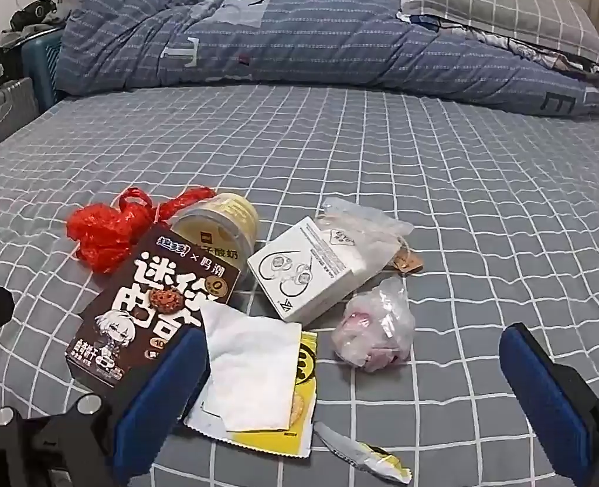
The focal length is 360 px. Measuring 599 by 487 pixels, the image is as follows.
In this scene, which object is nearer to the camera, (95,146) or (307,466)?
(307,466)

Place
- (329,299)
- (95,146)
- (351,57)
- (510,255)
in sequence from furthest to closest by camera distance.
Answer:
(351,57) > (95,146) > (510,255) > (329,299)

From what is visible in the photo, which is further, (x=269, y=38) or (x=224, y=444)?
(x=269, y=38)

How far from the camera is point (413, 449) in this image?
0.729 ft

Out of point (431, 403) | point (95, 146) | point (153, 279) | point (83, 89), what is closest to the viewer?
point (431, 403)

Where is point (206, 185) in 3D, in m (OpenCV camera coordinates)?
(-0.138, -0.083, 0.513)

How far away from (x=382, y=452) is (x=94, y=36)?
3.903ft

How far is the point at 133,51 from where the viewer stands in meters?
0.895

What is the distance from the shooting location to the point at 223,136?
661 millimetres

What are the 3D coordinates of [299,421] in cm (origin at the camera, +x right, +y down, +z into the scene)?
(-0.4, 12.3, 23.0)

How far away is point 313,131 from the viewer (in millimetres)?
678

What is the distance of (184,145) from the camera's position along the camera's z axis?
635mm

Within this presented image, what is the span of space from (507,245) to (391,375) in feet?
0.791

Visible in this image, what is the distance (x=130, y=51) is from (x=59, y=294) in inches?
34.36

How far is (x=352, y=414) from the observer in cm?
24.5

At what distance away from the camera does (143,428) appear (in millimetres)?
75

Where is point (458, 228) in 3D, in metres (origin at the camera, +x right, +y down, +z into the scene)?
(0.196, -0.018, 0.418)

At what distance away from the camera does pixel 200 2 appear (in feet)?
3.079

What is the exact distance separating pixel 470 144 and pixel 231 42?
668 millimetres

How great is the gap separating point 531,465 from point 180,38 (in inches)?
45.30

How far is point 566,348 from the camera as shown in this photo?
27.0 cm

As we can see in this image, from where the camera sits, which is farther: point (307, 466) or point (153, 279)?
point (153, 279)

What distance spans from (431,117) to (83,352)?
80.0 centimetres
